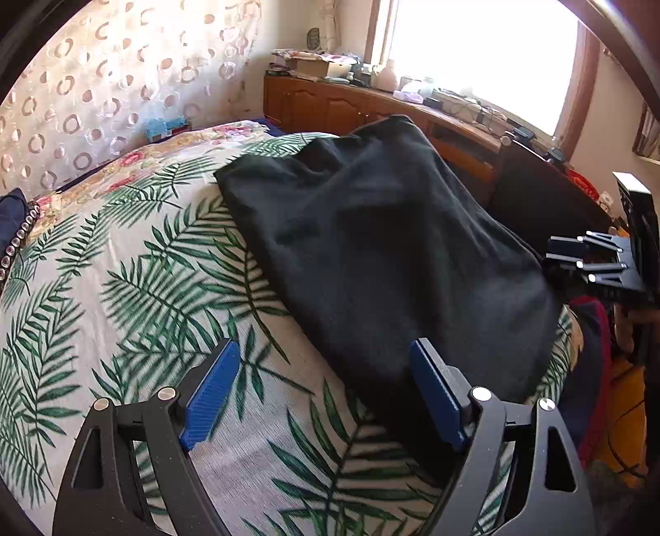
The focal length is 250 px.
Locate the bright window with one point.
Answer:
(474, 49)

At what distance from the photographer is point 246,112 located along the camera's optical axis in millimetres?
1715

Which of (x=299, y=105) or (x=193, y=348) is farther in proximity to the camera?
(x=299, y=105)

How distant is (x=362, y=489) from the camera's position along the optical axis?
0.10 meters

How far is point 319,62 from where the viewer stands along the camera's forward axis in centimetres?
123.5

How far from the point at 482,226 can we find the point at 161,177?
369 millimetres

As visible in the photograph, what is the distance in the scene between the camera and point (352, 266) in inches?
6.79

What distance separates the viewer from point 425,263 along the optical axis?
166mm

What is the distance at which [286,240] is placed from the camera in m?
0.18

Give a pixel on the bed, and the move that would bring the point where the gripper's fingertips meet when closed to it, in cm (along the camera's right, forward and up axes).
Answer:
(124, 289), offset (-15.1, 2.0, 2.6)

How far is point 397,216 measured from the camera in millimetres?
188

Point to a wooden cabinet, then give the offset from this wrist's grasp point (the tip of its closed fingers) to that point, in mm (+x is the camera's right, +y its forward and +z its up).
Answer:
(330, 106), offset (40, 1237, 1125)

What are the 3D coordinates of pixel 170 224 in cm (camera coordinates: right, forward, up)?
(-14.2, 20.1, 5.0)

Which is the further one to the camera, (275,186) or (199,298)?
(275,186)

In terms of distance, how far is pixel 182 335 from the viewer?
0.14 meters

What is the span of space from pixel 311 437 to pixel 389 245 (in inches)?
5.39

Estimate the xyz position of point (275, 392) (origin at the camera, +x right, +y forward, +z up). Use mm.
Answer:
(-26, 125, -61)

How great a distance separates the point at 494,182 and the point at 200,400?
0.89 metres

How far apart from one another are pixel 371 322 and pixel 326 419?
2.46 inches

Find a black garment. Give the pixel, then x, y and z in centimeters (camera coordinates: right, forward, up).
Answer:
(383, 255), at (4.2, 17.9, 1.6)

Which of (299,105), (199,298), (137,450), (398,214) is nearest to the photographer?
(137,450)
